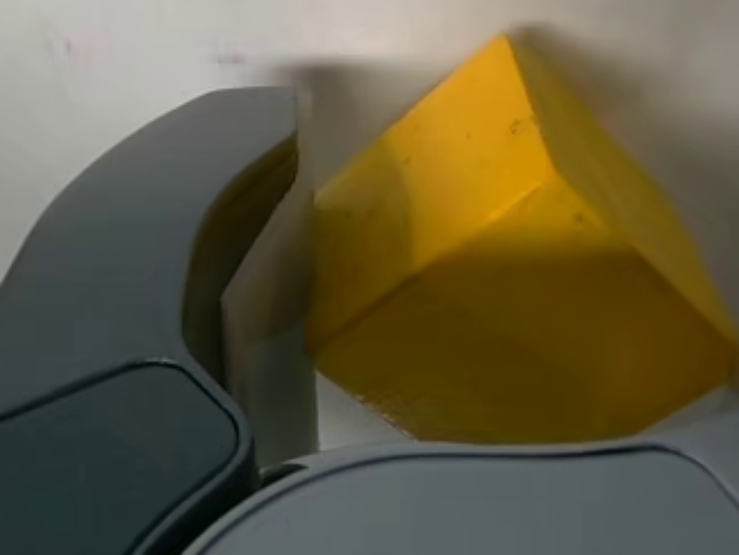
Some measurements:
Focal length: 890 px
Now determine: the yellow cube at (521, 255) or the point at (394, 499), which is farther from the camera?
the yellow cube at (521, 255)
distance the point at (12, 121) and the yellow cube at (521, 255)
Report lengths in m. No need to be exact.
0.11 m
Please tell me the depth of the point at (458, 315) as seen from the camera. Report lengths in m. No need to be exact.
0.11 m
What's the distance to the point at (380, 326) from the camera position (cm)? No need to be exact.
11 cm
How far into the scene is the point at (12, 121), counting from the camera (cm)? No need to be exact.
16 cm
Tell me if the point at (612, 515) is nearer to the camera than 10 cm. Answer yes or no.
yes
